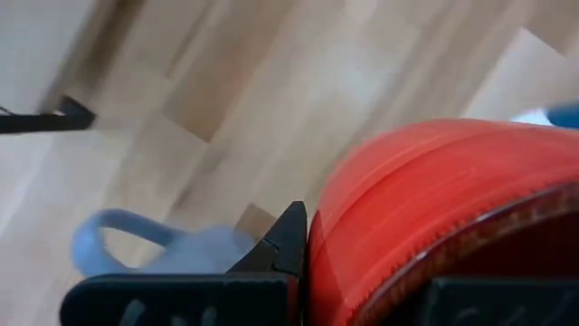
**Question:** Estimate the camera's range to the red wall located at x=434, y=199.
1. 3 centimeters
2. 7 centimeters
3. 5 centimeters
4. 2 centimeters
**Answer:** 3.

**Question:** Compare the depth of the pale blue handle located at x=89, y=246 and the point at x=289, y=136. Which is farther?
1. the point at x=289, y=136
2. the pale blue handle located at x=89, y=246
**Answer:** 1.

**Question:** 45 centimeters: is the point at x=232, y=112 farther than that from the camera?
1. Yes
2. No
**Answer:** 2.

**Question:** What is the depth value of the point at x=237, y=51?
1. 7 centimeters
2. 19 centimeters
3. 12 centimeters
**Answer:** 2.

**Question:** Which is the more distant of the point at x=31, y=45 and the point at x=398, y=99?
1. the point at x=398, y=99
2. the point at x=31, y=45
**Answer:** 1.

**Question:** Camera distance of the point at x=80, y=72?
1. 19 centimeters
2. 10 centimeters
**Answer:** 1.

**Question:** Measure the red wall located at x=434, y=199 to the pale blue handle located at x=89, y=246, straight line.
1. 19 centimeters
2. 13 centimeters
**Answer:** 2.

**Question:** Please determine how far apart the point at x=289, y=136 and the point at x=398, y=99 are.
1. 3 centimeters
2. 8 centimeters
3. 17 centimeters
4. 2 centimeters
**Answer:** 2.

